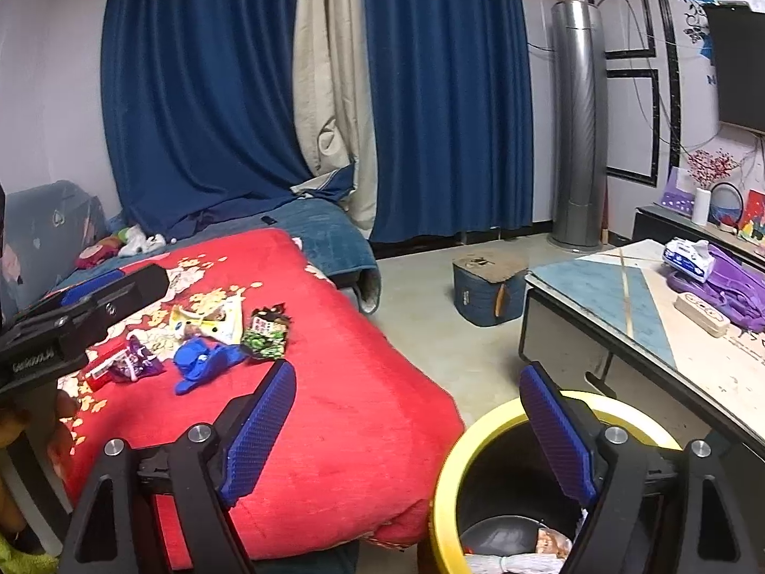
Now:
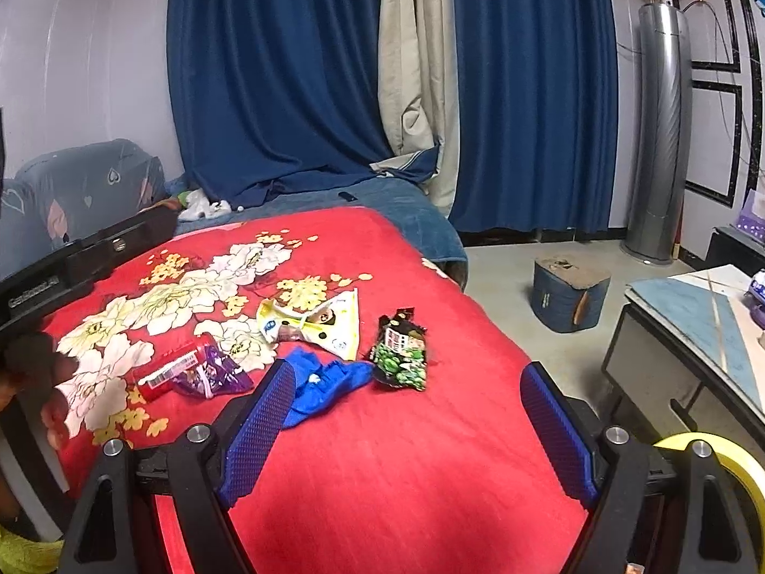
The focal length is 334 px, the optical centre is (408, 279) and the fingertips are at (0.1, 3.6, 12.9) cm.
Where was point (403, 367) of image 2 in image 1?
[266, 345]
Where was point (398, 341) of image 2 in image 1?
[264, 327]
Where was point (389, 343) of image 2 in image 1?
[257, 328]
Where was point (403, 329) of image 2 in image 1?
[270, 317]
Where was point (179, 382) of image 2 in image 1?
[113, 371]
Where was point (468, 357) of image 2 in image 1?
[323, 336]
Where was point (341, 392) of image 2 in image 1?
[220, 365]
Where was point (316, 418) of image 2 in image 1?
[203, 385]
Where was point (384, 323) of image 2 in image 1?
[255, 314]
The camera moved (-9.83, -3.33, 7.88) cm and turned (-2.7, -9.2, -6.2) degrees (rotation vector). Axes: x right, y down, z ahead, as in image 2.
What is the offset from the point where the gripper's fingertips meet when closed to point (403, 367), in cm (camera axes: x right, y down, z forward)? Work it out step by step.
Match in image 1: (266, 345)
Lens distortion: too large to triangulate
Depth by eye ≈ 27.6 cm
Right of the camera ≈ -0.4 cm
Down from the camera ≈ 7.5 cm
From the fingertips = (right, down, depth) − fingertips = (-0.4, 7.5, 27.6) − (0.1, 3.6, 12.9) = (-0.5, 3.9, 14.7) cm
Would the fingertips close on that exact spot? no
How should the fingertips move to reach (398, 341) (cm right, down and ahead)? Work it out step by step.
Match in image 1: (264, 327)
Lens distortion: too large to triangulate
Depth by eye ≈ 29.5 cm
Right of the camera = (x − centre x) × depth / focal length = (398 − 408) × 29.5 / 334 = -0.9 cm
Down from the camera = (y − centre y) × depth / focal length = (341 − 279) × 29.5 / 334 = 5.5 cm
From the fingertips = (right, down, depth) − fingertips = (-0.9, 5.5, 29.5) − (0.1, 3.6, 12.9) = (-1.0, 1.9, 16.6) cm
Would the fingertips close on that exact spot? no
